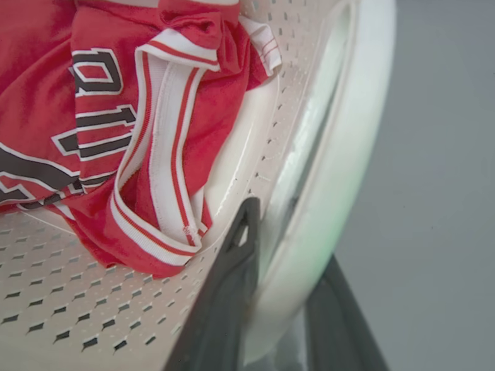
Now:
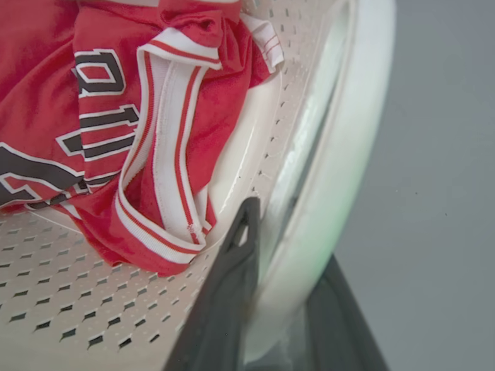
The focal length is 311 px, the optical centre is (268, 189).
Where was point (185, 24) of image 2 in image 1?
[184, 25]
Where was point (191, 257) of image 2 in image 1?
[186, 259]
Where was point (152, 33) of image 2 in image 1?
[151, 34]
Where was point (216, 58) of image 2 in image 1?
[214, 60]
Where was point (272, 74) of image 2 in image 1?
[269, 77]
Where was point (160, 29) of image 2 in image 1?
[159, 30]
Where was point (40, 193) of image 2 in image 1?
[33, 193]
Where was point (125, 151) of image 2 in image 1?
[122, 151]
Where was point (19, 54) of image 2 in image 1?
[16, 52]
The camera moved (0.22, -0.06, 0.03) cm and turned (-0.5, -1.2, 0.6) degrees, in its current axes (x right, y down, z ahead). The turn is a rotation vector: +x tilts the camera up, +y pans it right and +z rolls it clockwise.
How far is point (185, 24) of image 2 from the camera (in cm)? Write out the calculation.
In image 1: (184, 25)
Lens distortion: small
Without the rotation = (184, 25) rotated by (0.5, 1.2, -0.6) degrees = (189, 23)
Parallax in x = 189 - 185 = 4 px, too small to triangulate
Depth ~ 21.8 cm
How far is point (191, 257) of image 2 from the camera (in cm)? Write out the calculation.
In image 1: (186, 259)
Lens distortion: small
Without the rotation = (186, 259) rotated by (0.5, 1.2, -0.6) degrees = (194, 257)
Parallax in x = 194 - 191 = 3 px, too small to triangulate
Depth ~ 23.1 cm
